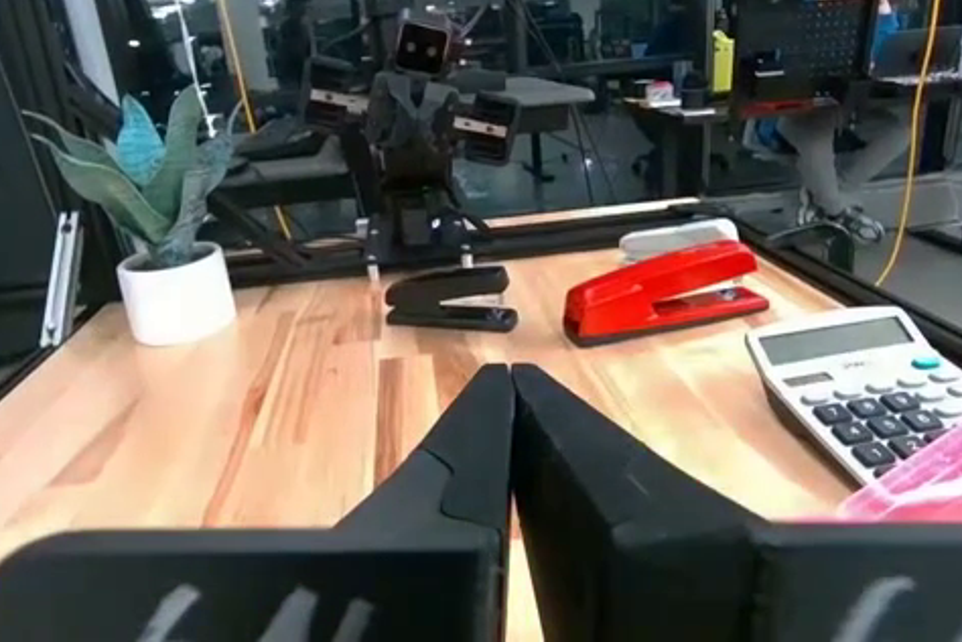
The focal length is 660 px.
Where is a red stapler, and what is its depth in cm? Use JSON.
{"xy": [650, 297], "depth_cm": 53.8}
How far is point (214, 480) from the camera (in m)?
0.405
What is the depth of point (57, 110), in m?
0.657
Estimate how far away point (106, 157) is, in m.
0.547
